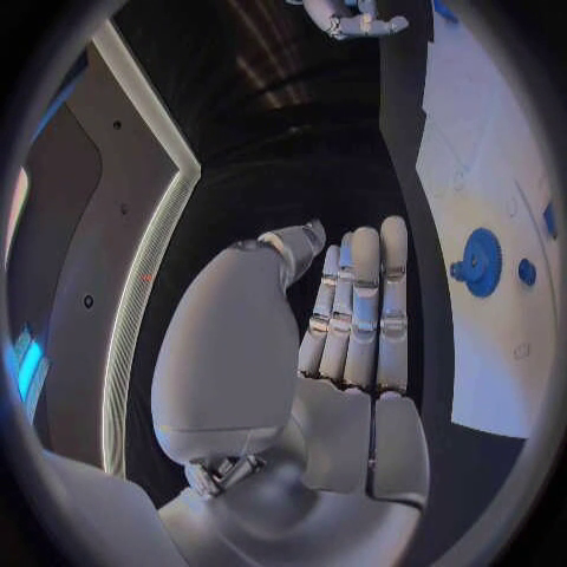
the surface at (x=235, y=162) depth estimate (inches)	45.1
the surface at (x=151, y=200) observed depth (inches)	42.3
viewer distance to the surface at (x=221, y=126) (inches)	40.0
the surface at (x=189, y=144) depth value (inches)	45.5
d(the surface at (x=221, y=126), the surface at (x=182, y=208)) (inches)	27.1
